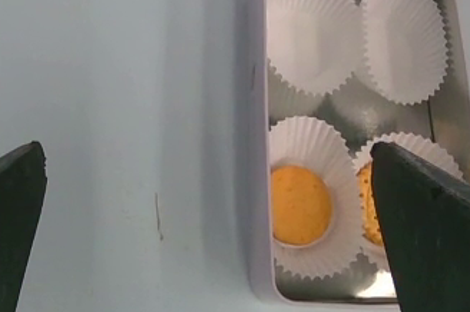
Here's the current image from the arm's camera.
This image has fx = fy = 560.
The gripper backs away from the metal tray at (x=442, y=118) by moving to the left.
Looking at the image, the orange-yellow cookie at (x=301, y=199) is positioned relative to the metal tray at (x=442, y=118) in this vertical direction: down.
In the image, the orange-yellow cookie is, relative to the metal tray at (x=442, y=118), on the left.
